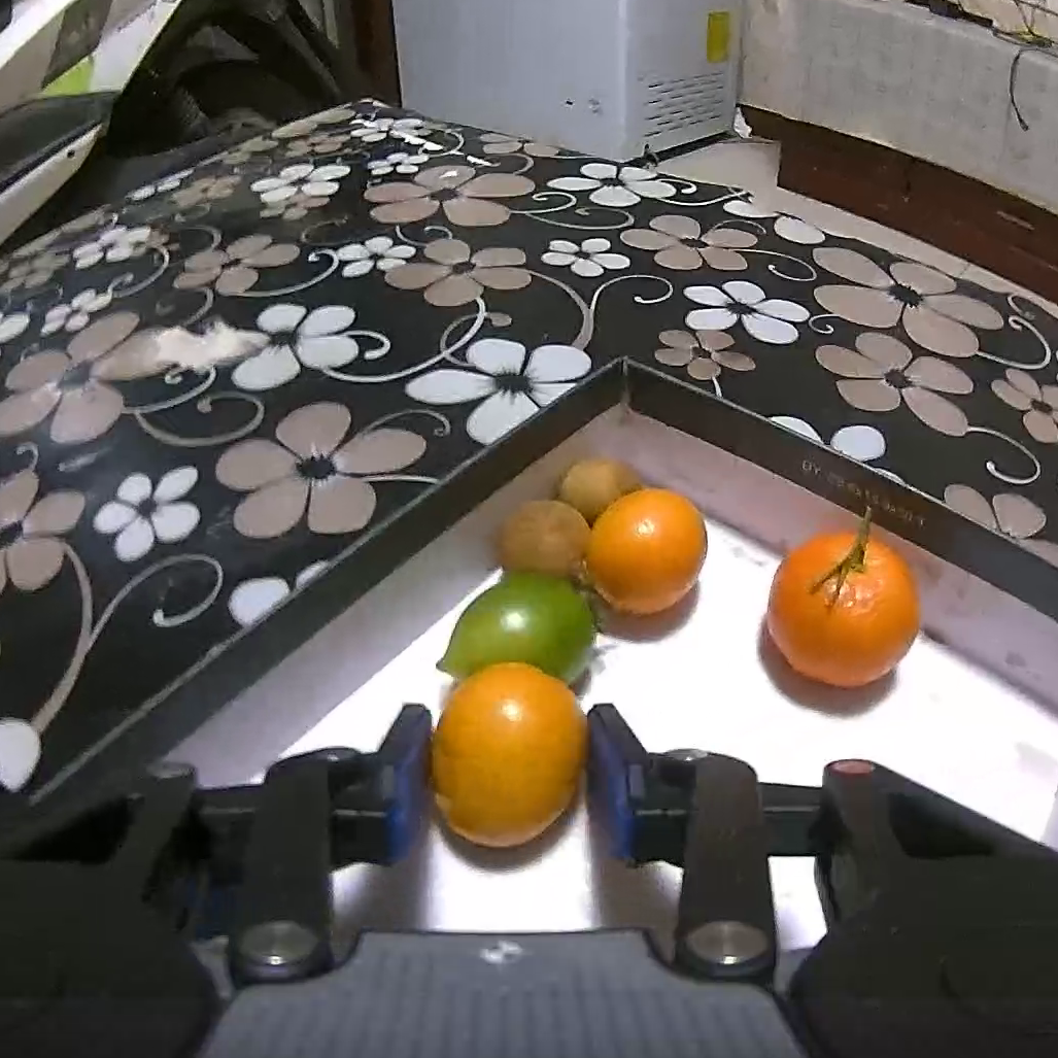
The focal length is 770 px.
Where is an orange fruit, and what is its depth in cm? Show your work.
Pixel: (649, 541)
Opposite edges: (629, 612), (663, 489)
Apparent span = sqrt((663 - 629)**2 + (612 - 489)**2) = 128 px
Physical span ~ 3.3 cm
Depth = focal length * physical span / apparent span = 770 * 3.3 / 128 = 19.9 cm
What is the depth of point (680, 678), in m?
0.191
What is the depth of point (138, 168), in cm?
92.8
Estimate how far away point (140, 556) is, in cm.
23.5
